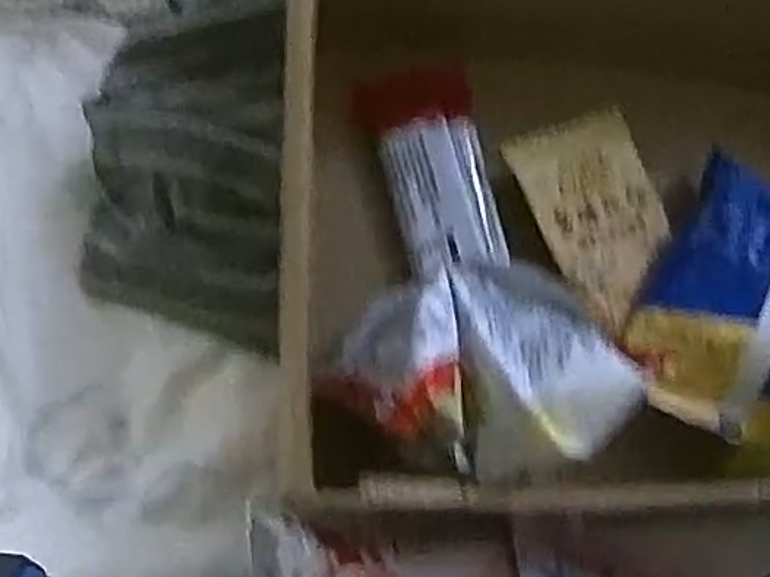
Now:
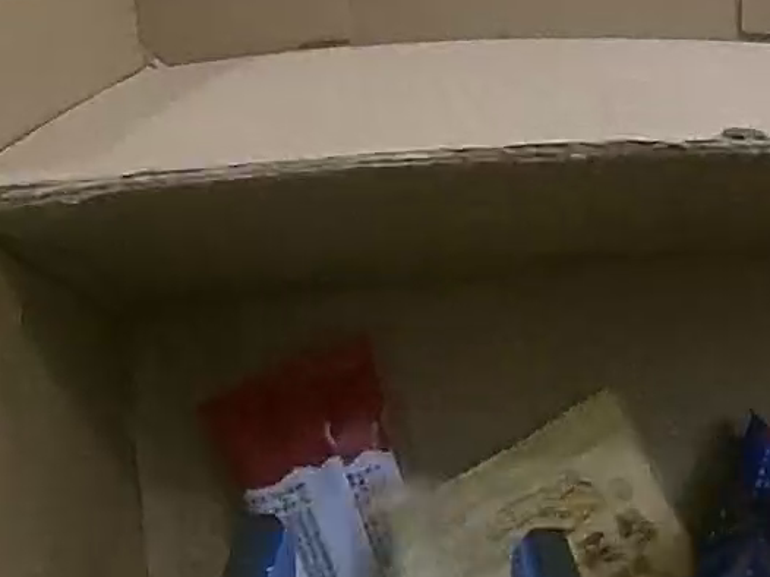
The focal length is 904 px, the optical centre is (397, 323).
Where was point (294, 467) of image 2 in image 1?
[416, 128]
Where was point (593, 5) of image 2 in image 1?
out of view
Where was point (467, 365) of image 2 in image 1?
[518, 102]
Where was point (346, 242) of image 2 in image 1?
out of view
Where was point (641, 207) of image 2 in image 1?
out of view
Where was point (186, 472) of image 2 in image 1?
[335, 142]
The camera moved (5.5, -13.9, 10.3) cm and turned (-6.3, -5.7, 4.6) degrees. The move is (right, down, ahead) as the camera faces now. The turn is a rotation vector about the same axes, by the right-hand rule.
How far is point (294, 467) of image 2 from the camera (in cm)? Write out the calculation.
In image 1: (416, 128)
Lens distortion: small
With the camera's turn undone = (416, 128) rotated by (6.3, 5.7, -4.6) degrees = (488, 15)
Disparity in y = 15 - 467 = -452 px
Pixels from centre = 15 - 323 = -308 px
Depth = (focal length × move down - pixels from centre × move ahead) / disparity = (904 × (-13.9) - (-308) × 10.3) / (-452) = (-12565.6 - (-3172.4)) / (-452) = -9393.2 / (-452) = 20.8 cm
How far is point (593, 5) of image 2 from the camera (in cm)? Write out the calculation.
In image 1: out of view, so can't triangulate
Depth ≈ 29.1 cm
